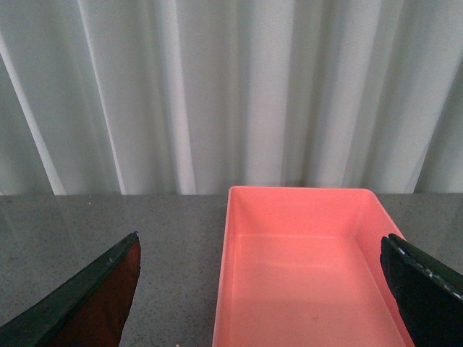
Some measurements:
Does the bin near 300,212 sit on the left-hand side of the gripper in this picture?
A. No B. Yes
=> A. No
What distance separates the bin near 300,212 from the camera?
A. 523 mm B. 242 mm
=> A. 523 mm
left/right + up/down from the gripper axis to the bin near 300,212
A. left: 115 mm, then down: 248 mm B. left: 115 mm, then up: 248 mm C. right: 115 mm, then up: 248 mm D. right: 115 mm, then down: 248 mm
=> D. right: 115 mm, then down: 248 mm
